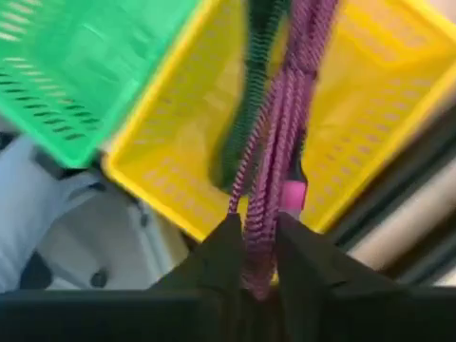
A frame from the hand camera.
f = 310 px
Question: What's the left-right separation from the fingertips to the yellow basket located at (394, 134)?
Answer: I'd say 0.066 m to the right.

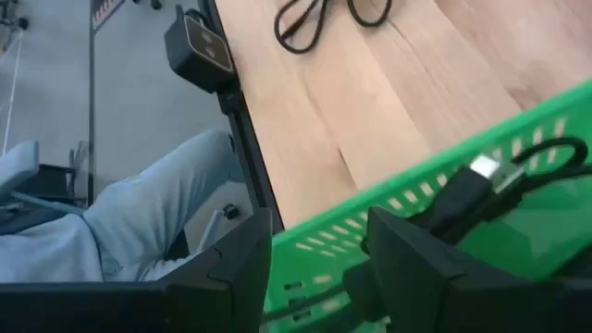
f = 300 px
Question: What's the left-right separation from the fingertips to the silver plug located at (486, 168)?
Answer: I'd say 0.056 m to the right.

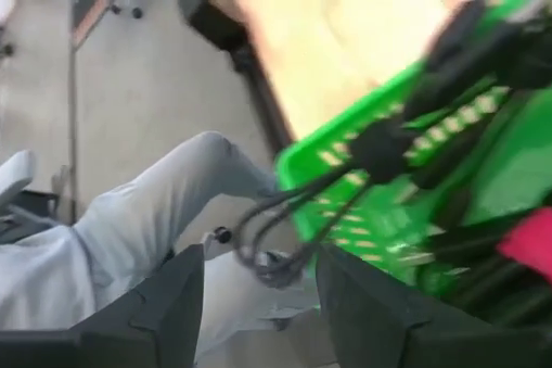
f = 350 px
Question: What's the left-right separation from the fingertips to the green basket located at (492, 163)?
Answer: I'd say 0.106 m to the right.

